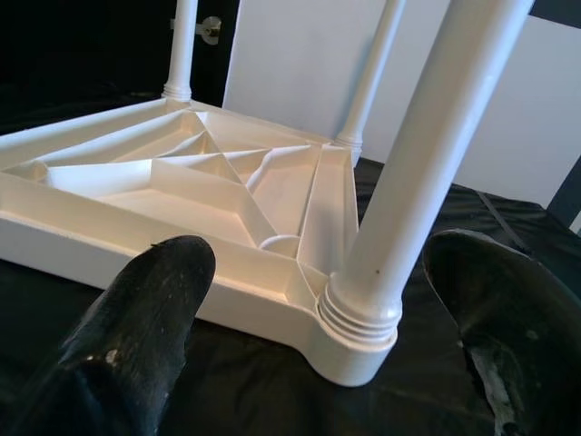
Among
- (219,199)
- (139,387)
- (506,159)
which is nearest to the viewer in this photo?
(139,387)

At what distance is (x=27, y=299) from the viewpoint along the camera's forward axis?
23.2 cm

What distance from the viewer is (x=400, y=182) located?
18.9 centimetres

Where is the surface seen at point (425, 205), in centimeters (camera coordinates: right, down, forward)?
(7.0, -0.3, 18.7)

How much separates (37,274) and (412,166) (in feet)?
0.847

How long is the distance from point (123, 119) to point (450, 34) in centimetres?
46.5

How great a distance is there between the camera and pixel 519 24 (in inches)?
6.12

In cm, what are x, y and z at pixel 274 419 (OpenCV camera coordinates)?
(-0.8, 11.5, 20.0)

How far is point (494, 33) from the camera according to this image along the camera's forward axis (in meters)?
0.154

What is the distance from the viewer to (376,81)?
24.14 inches

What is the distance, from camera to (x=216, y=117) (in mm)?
645

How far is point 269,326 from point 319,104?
665 mm

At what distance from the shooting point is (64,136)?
0.403m

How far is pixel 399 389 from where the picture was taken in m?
0.238

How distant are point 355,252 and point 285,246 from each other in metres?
0.101

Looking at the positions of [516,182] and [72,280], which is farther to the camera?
[516,182]

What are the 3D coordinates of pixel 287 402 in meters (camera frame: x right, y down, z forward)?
(-0.001, 0.112, 0.212)

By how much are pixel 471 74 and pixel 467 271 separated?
0.376ft

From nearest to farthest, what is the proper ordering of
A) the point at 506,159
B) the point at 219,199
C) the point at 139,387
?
the point at 139,387 < the point at 219,199 < the point at 506,159

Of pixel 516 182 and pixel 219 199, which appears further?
pixel 516 182

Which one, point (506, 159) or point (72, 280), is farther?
point (506, 159)

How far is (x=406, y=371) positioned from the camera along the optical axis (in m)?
0.254
